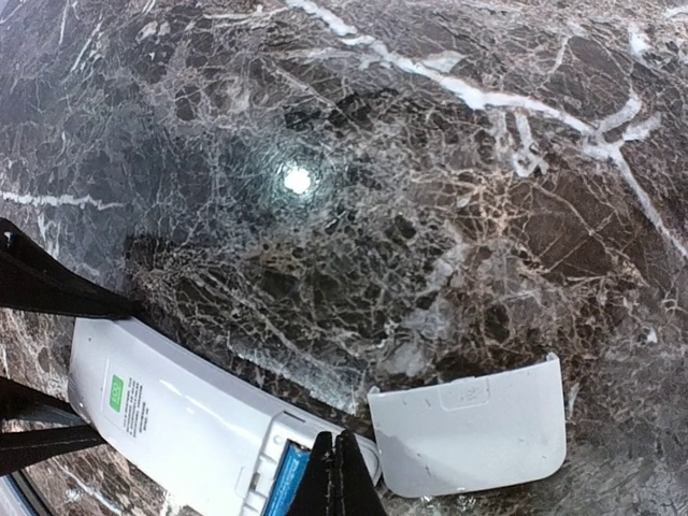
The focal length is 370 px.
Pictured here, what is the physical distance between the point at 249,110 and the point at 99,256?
101 mm

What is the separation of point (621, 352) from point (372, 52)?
0.126 metres

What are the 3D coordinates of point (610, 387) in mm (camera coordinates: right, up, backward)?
(82, -38, -84)

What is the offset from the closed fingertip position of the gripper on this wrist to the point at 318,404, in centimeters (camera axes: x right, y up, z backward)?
(-0.5, 0.5, -2.0)

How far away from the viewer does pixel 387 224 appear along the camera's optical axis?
109 millimetres

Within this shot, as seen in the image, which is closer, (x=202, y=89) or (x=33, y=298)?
(x=33, y=298)

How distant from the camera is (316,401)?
11.4 cm

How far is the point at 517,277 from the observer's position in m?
0.096

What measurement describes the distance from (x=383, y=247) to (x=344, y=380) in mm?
43

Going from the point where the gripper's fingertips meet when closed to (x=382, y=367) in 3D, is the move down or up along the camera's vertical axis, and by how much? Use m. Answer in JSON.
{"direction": "up", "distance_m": 0.019}

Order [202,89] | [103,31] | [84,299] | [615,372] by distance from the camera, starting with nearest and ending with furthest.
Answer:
1. [615,372]
2. [84,299]
3. [202,89]
4. [103,31]

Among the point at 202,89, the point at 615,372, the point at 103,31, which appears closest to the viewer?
the point at 615,372

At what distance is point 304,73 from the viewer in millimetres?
121

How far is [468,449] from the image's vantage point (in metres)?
0.088

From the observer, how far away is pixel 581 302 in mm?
89

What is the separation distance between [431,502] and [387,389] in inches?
1.69

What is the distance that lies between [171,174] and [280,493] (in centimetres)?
12.6

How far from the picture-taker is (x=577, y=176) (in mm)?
91

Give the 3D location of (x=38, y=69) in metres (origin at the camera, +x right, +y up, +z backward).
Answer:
(-0.241, 0.154, -0.205)

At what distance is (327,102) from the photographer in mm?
118

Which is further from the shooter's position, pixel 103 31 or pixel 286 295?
pixel 103 31

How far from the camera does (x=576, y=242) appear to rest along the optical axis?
91 millimetres

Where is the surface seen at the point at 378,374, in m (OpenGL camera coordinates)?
(0.014, -0.035, -0.108)

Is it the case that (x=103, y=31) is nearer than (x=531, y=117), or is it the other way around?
(x=531, y=117)

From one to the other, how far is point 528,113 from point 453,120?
2.4 cm

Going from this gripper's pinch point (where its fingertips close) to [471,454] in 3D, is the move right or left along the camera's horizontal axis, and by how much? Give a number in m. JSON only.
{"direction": "right", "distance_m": 0.038}

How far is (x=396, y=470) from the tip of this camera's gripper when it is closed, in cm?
2.1
